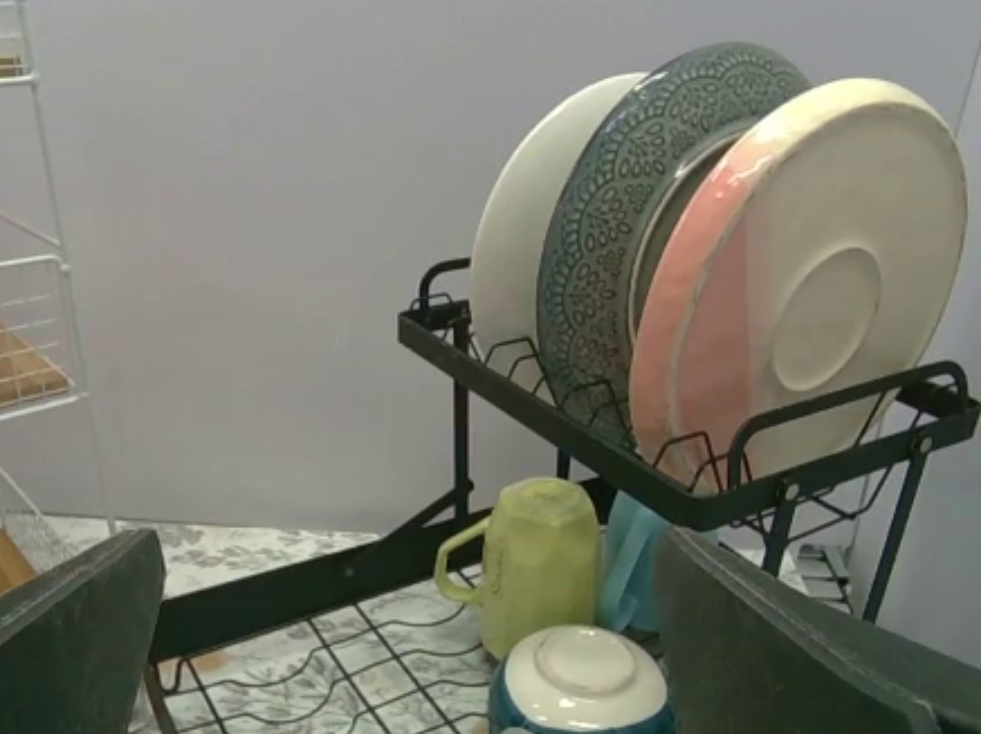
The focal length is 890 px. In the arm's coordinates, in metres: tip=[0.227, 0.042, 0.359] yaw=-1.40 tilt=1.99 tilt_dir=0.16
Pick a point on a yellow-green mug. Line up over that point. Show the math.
Yellow-green mug: at (544, 564)
Going straight down, the gripper lands: below the image
Error right in the image ≈ 0.081 m
Error up in the image ≈ 0.341 m
Image right, in the arm's axes = (cos(yaw), sin(yaw)) = (cos(-1.40), sin(-1.40)) = (0.170, -0.985)
Image up, in the arm's axes = (-sin(yaw), cos(yaw)) = (0.985, 0.170)
Move = error right * image right + error up * image up = 0.081 * (0.170, -0.985) + 0.341 * (0.985, 0.170) = (0.350, -0.022) m
Goal = tip + move = (0.227, 0.042) + (0.350, -0.022) = (0.577, 0.020) m
Distance to move = sqrt(0.350^2 + (-0.022)^2) = 0.351 m
Lined up already (within 0.02 m)? 0.351 >= 0.02, so no
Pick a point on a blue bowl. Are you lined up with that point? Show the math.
Blue bowl: at (584, 721)
Going straight down, the gripper lands: below the image
Error right in the image ≈ 0.091 m
Error up in the image ≈ 0.237 m
Image right, in the arm's axes = (cos(yaw), sin(yaw)) = (cos(-1.40), sin(-1.40)) = (0.170, -0.985)
Image up, in the arm's axes = (-sin(yaw), cos(yaw)) = (0.985, 0.170)
Move = error right * image right + error up * image up = 0.091 * (0.170, -0.985) + 0.237 * (0.985, 0.170) = (0.249, -0.049) m
Goal = tip + move = (0.227, 0.042) + (0.249, -0.049) = (0.476, -0.007) m
Distance to move = sqrt(0.249^2 + (-0.049)^2) = 0.254 m
Lined up (within 0.02 m)? 0.254 >= 0.02, so no
